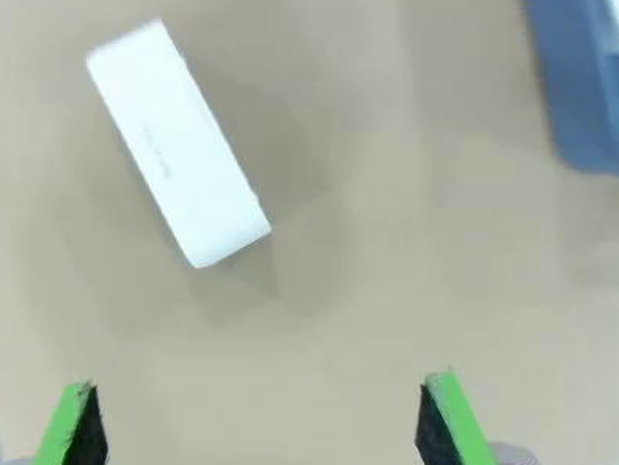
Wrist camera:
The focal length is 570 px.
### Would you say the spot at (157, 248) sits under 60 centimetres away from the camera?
yes

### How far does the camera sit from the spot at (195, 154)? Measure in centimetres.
Approximately 28.8 centimetres.

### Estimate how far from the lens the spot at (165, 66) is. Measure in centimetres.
It's about 28.6 centimetres away.

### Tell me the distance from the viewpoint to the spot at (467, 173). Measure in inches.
14.6 inches or so.

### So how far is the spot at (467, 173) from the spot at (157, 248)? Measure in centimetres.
Somewhere around 21.0 centimetres.

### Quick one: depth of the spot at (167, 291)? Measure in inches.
It's 14.2 inches away.

